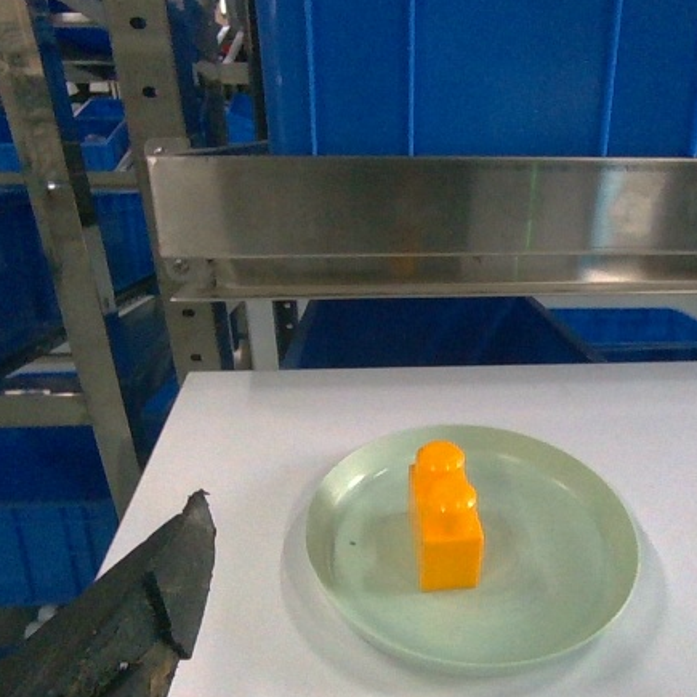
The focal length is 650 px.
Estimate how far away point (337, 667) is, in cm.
30.1
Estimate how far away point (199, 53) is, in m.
0.56
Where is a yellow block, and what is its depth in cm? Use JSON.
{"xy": [444, 518], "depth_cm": 31.9}
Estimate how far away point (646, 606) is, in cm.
33.4
